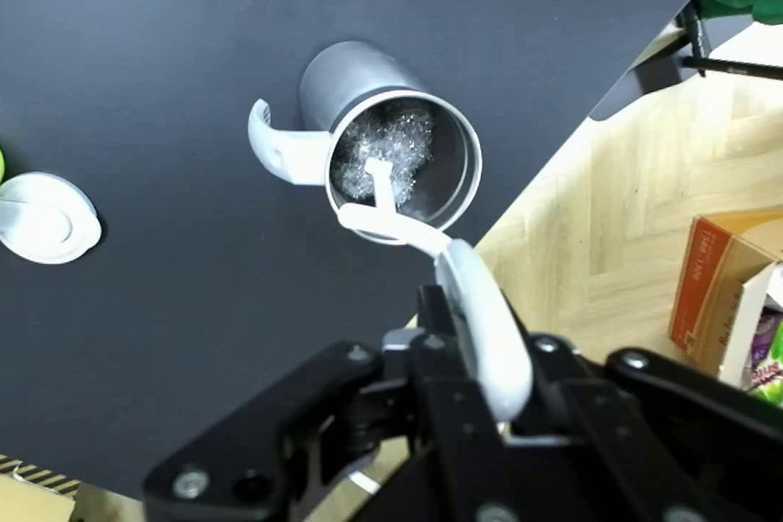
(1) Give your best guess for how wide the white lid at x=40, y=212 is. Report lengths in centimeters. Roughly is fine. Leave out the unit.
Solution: 9
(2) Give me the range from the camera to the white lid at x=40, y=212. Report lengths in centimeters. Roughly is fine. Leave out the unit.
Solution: 48
